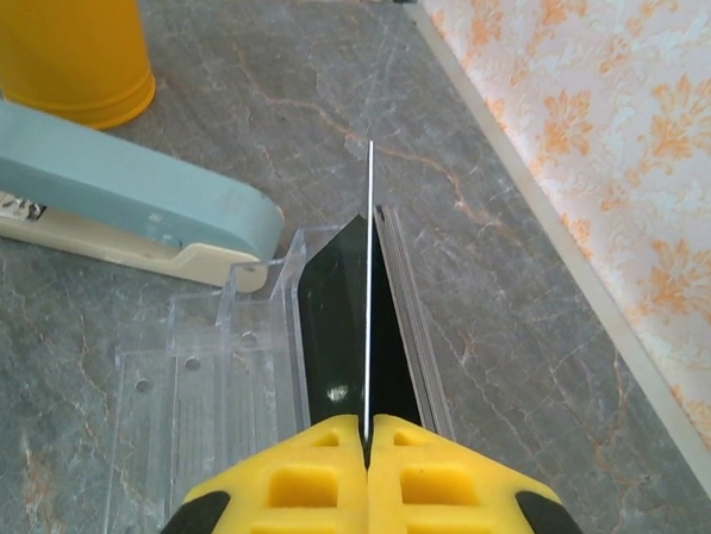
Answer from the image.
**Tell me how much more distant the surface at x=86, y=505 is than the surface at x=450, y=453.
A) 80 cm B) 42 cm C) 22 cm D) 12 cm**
D

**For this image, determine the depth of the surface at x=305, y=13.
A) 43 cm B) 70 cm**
A

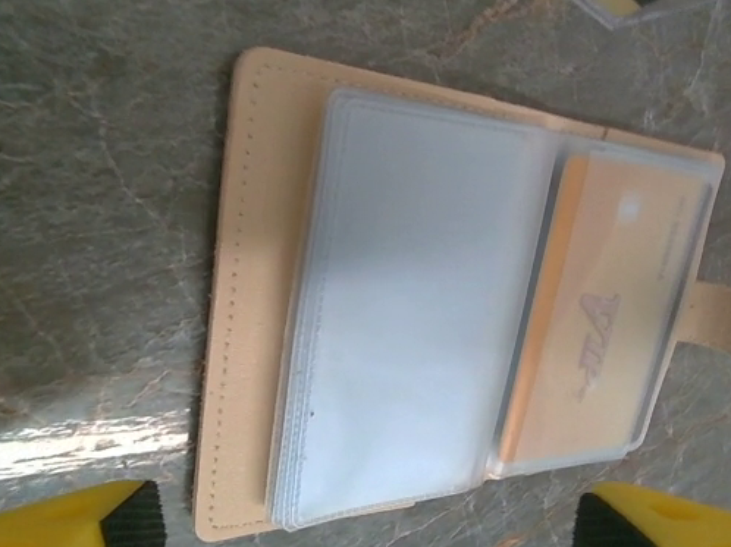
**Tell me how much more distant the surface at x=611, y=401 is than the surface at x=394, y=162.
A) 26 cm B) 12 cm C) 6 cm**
C

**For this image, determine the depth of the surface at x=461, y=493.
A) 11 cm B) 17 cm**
B

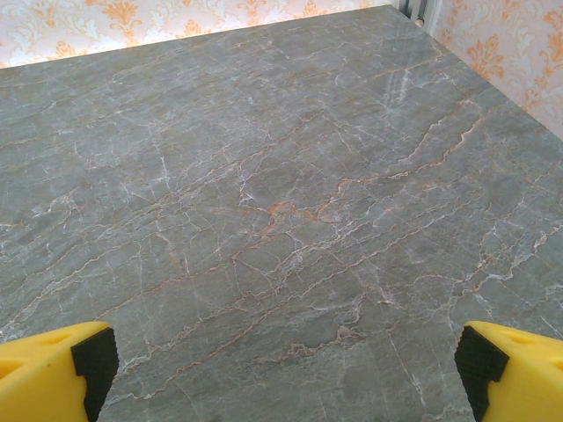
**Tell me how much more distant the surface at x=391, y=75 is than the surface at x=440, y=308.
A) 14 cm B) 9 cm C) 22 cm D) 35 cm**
A

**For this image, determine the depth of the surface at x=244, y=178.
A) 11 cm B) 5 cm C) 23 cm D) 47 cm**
C

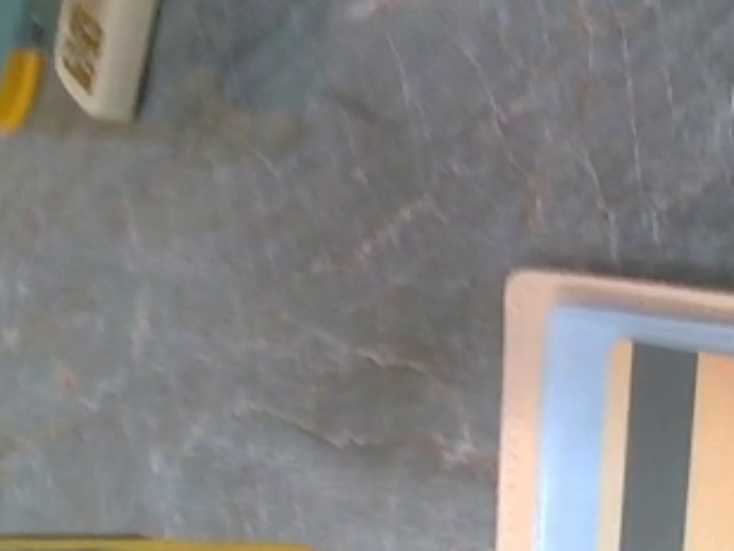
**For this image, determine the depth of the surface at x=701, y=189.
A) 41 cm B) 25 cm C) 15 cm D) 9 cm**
C

